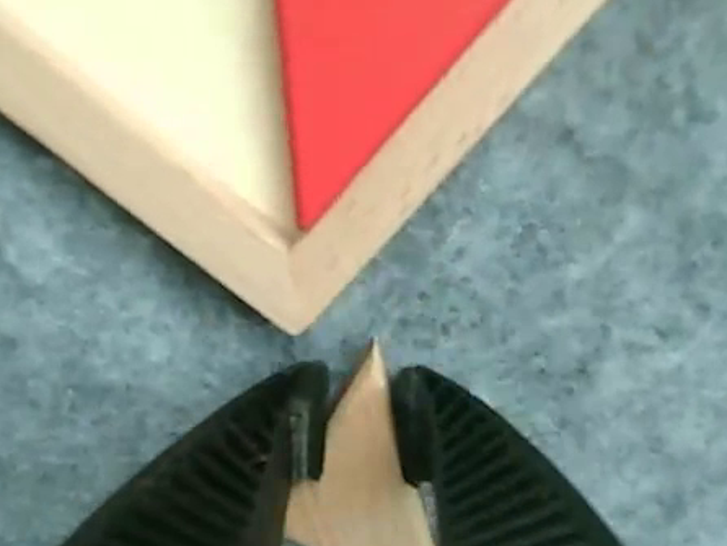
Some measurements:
How far is the pale wooden triangle at (x=362, y=507) away from the spot at (x=43, y=338)?
Answer: The real-world distance between the pale wooden triangle at (x=362, y=507) and the spot at (x=43, y=338) is approximately 5.7 cm.
Is the separation between the pale wooden triangle at (x=362, y=507) and the camera under 7.1 cm?
Answer: nope
How far away from the viewer does the spot at (x=310, y=385) sit?
Answer: The spot at (x=310, y=385) has a depth from the camera of 11.1 cm.
